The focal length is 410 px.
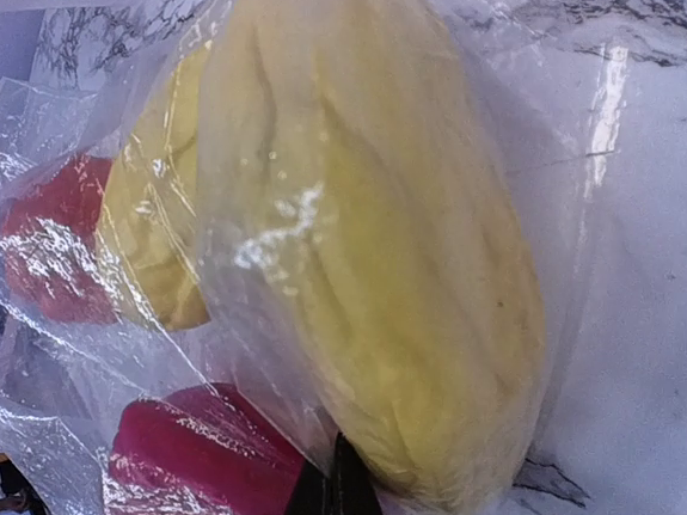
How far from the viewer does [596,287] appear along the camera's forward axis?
8.2 centimetres

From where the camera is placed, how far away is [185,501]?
9.6 centimetres

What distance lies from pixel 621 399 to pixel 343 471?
0.217 feet

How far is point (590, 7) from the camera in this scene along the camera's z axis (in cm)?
7.5

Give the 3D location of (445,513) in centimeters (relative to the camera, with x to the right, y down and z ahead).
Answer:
(2.4, 5.9, 8.1)

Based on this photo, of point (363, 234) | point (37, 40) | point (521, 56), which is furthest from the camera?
point (37, 40)

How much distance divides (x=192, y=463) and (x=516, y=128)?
12.2cm

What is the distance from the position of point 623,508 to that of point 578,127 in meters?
0.095

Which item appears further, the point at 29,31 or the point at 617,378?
the point at 29,31

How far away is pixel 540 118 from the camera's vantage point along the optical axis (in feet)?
0.286

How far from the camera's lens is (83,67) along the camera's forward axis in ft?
0.951

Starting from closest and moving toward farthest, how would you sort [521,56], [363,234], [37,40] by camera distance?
[363,234], [521,56], [37,40]

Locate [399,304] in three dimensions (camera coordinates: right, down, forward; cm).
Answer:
(0.9, 0.8, 6.7)

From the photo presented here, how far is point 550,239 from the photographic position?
88 mm

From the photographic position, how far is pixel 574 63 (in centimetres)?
8.0

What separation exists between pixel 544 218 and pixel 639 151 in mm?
28

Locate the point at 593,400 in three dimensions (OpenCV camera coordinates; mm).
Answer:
(60, 34, 82)

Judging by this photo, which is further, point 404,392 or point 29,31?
point 29,31

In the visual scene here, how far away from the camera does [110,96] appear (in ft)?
0.798

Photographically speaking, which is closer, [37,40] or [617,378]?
[617,378]

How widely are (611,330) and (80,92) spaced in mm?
390

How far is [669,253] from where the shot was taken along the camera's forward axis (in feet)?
0.233

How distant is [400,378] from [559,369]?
4.7 cm
